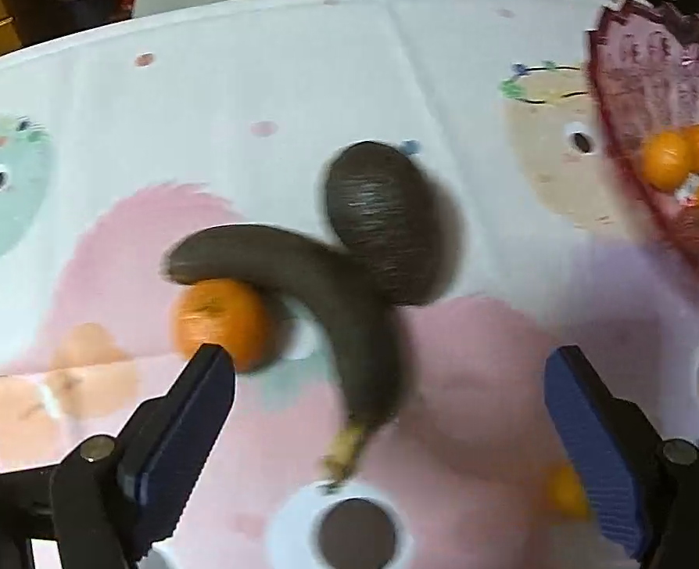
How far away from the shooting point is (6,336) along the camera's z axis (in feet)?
0.733

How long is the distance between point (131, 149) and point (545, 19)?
348 mm

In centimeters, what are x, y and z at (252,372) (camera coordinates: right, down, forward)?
(-4.8, 4.4, 23.3)

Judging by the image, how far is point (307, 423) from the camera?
227mm

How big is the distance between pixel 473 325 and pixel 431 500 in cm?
9.5

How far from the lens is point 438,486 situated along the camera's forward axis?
8.68 inches

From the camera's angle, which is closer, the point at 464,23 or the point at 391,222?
the point at 391,222

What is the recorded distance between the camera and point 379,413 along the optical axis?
0.713 ft

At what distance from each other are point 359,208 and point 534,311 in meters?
0.118

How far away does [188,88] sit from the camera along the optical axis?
0.288 metres

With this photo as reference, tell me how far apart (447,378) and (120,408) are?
0.549 feet

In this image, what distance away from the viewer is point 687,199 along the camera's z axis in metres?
0.289

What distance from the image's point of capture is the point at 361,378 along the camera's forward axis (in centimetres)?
21.4

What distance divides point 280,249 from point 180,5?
1.837 feet

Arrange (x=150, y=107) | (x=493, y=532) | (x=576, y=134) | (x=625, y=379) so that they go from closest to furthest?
(x=493, y=532)
(x=625, y=379)
(x=150, y=107)
(x=576, y=134)

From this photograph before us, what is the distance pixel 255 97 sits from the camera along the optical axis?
0.949ft

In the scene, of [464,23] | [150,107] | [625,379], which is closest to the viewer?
[625,379]

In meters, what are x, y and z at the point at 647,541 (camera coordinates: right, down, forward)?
(0.045, 0.042, 0.057)

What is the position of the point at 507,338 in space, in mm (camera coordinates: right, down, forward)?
(84, 30, 249)

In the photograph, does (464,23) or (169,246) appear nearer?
(169,246)

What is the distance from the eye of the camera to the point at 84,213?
0.252 m

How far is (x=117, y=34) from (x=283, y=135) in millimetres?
171

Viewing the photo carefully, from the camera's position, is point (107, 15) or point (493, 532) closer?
point (493, 532)
